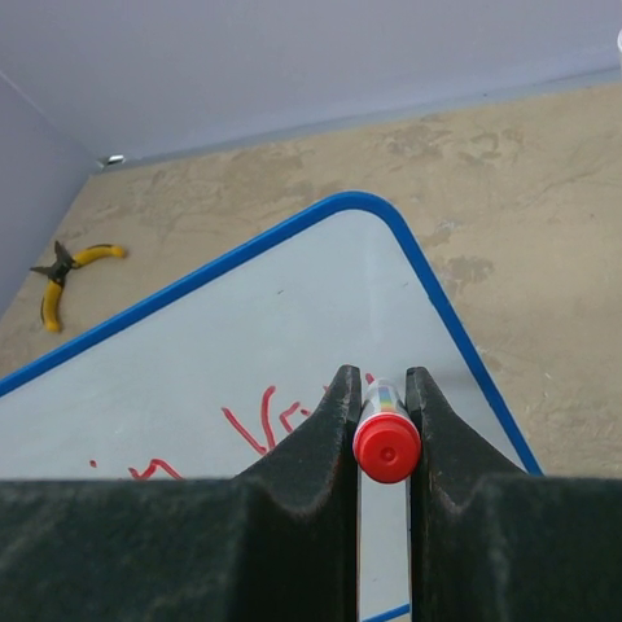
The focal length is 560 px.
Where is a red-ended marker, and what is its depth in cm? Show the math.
Location: (386, 446)
Endpoints: (353, 448), (410, 419)
Span in the image = √((410 - 353)² + (448 - 419)²) = 64 px
Actual span ≈ 1.1 cm
Depth = focal length · actual span / span in the image = 560 · 1.1 / 64 = 9.6 cm
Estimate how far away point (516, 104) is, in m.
0.489
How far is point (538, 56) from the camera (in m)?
0.492
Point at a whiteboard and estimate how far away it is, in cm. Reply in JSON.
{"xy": [184, 385], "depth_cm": 22.1}
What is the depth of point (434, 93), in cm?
55.4
